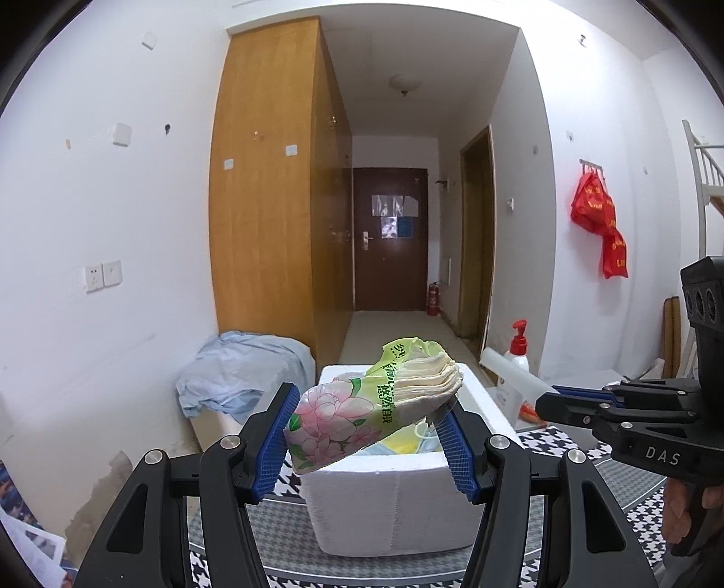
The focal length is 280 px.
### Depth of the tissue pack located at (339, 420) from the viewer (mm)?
Roughly 90 millimeters from the viewpoint.

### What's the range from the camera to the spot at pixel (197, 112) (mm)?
About 966 millimeters from the camera.

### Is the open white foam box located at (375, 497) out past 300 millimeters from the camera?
No

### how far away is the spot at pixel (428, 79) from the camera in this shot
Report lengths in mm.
It's about 1761 millimeters away.

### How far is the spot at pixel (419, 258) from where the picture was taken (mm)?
Estimated at 3792 millimeters.

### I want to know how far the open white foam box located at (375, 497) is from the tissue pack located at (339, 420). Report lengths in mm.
Straight line: 136 millimeters.

